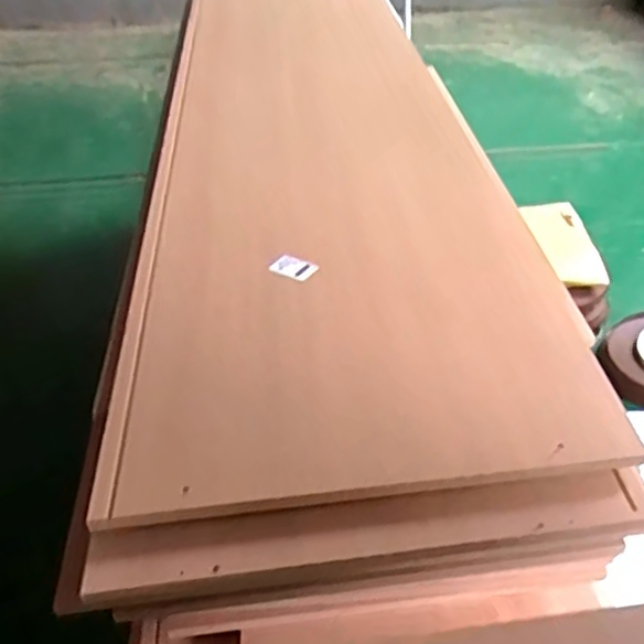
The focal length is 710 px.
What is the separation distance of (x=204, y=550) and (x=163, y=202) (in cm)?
68.7

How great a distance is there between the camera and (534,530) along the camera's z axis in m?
0.679

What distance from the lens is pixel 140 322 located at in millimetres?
930

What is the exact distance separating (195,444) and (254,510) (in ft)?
0.394

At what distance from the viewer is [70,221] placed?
8.437ft

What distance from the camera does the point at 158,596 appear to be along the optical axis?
2.242ft

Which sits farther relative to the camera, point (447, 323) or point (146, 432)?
point (447, 323)

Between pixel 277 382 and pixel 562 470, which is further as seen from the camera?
pixel 277 382

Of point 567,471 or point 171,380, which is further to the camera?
point 171,380

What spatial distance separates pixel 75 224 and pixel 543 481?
85.26 inches

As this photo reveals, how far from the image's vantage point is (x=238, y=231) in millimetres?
1160

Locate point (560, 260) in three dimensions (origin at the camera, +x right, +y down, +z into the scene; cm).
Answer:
(74.8, -19.3, 218.1)

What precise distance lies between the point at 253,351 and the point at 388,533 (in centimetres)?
29.8

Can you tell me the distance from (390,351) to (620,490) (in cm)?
32.3

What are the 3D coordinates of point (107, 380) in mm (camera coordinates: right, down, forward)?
(-246, 69, 844)

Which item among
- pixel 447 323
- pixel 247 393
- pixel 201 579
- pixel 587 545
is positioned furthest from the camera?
pixel 447 323

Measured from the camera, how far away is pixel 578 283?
2176 millimetres

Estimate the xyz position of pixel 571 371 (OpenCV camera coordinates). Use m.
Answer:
(0.337, 0.066, 0.931)

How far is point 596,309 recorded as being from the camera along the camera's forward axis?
2.298 metres

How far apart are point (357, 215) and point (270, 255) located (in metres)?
0.151

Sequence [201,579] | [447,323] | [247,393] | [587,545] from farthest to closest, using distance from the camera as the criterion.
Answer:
[447,323] > [247,393] > [587,545] > [201,579]

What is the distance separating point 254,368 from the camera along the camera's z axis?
0.854 m

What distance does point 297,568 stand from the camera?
67.0 cm
